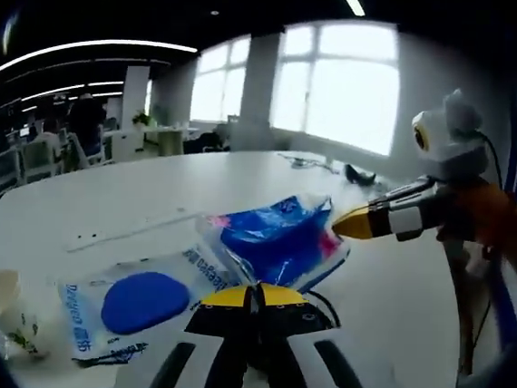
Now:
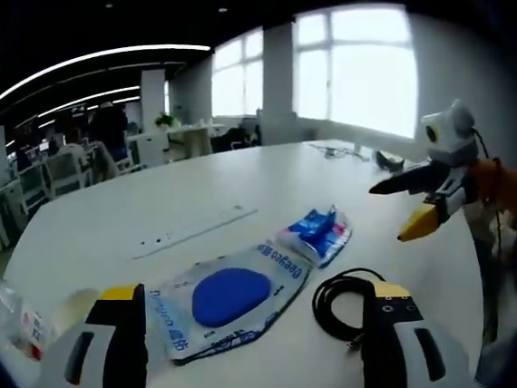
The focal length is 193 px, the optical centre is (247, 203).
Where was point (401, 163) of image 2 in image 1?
[372, 178]
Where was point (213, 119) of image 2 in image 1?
[190, 122]
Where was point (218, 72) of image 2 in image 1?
[201, 75]
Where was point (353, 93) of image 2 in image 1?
[331, 107]
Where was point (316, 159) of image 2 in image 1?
[281, 168]
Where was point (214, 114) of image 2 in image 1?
[191, 118]
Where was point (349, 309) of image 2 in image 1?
hidden
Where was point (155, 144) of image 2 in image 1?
[129, 142]
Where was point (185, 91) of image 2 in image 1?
[167, 91]
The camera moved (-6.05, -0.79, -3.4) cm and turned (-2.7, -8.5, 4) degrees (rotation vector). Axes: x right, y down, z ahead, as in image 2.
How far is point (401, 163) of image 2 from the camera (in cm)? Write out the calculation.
Match in image 1: (372, 178)
Lens distortion: too large to triangulate
Depth by eye ≈ 76.4 cm
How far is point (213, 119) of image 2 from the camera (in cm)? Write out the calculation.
Match in image 1: (190, 122)
Lens distortion: too large to triangulate
Depth by eye ≈ 408.6 cm
